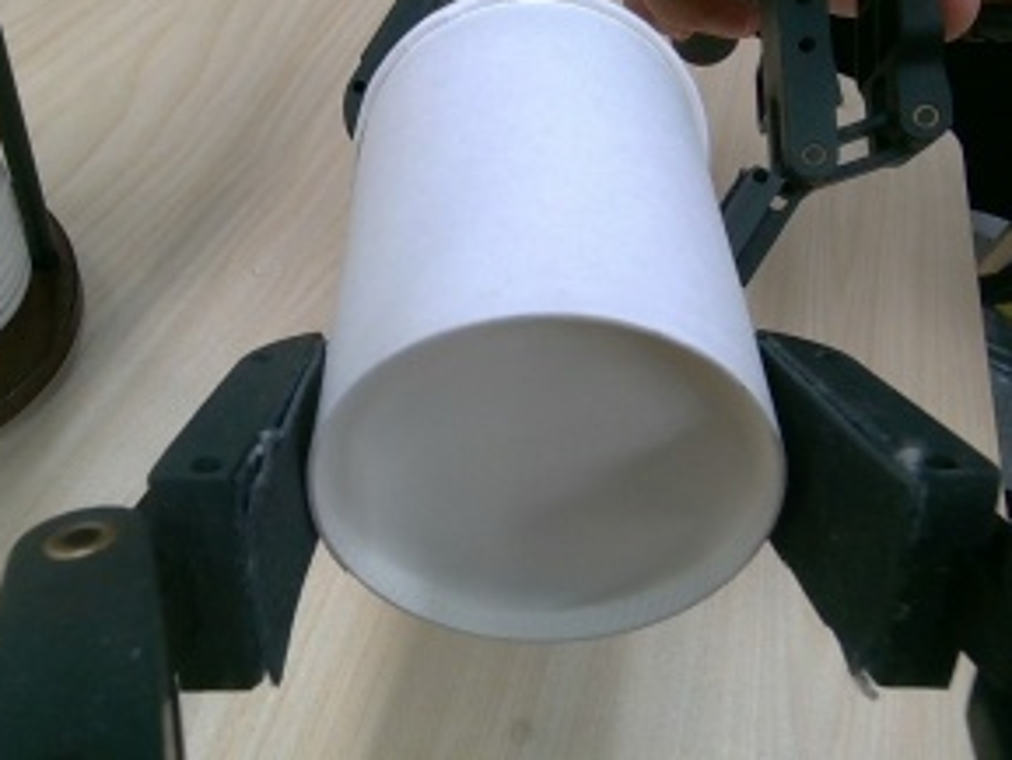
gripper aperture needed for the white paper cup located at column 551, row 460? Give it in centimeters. Maybe 4.8cm.
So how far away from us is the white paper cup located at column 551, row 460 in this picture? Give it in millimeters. Its depth is about 83mm.
